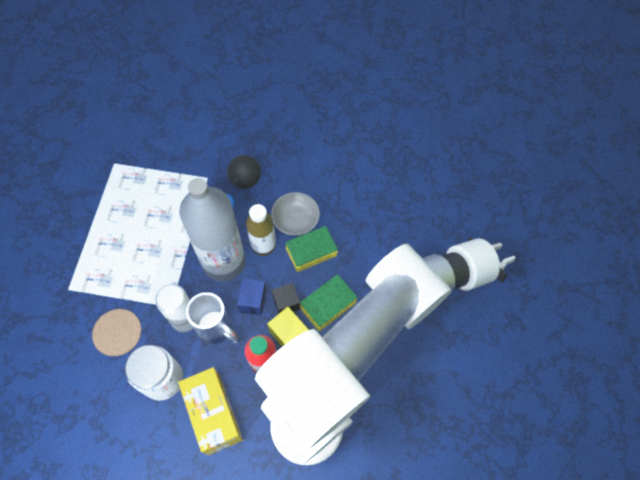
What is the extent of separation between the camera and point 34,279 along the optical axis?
1159 millimetres

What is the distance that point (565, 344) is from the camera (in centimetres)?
112.4

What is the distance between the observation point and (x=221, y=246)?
1.015 m

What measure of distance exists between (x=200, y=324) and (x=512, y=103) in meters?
0.873

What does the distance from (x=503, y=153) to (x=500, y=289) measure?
1.075ft

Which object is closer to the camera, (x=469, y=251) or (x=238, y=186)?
(x=469, y=251)

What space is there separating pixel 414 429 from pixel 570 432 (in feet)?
0.938

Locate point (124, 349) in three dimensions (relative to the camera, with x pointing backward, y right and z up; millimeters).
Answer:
(-1100, -372, -208)

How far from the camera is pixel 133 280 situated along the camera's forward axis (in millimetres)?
1161

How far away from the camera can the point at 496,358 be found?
1110 millimetres

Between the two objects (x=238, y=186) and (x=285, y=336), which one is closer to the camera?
(x=285, y=336)

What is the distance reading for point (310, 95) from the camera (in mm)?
1359

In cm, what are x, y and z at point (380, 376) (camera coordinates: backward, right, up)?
(-109.2, 11.4, -25.8)

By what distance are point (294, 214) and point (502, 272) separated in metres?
0.444

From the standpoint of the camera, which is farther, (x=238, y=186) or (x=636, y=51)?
(x=636, y=51)

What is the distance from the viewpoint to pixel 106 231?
3.952 ft

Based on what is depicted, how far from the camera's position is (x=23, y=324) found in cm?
112.0
